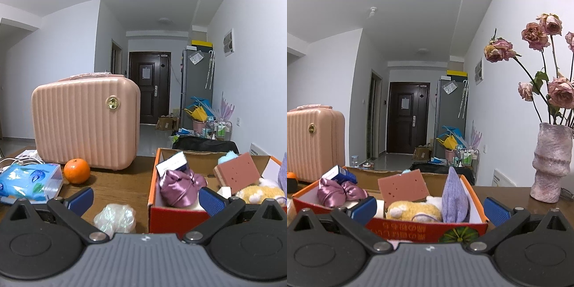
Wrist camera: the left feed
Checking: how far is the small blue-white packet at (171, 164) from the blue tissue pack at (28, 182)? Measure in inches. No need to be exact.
11 inches
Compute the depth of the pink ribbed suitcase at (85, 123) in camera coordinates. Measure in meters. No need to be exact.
0.38 meters
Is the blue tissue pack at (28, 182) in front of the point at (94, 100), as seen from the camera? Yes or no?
yes
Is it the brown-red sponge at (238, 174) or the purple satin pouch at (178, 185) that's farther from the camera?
the brown-red sponge
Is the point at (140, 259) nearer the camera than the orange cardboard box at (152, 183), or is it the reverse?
the point at (140, 259)
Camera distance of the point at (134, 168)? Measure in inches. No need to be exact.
18 inches
